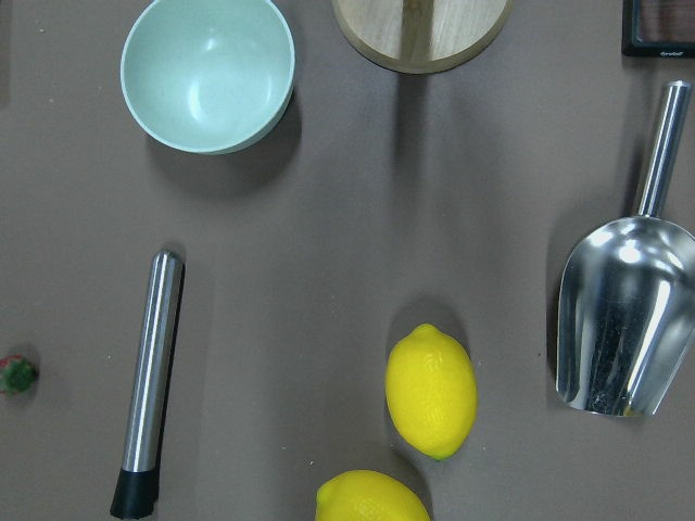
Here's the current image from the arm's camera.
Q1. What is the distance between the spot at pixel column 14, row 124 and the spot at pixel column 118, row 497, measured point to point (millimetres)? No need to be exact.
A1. Roughly 334 millimeters.

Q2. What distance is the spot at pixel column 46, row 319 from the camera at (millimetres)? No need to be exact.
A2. Roughly 429 millimeters from the viewpoint.

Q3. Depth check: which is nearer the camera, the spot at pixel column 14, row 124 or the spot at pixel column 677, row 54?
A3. The spot at pixel column 677, row 54, by the look of it.

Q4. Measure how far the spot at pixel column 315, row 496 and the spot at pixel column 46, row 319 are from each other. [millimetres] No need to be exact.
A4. Close to 272 millimeters.

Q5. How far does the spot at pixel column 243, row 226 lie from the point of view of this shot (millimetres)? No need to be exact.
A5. That's 419 millimeters.

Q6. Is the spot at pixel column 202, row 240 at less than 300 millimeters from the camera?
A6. no

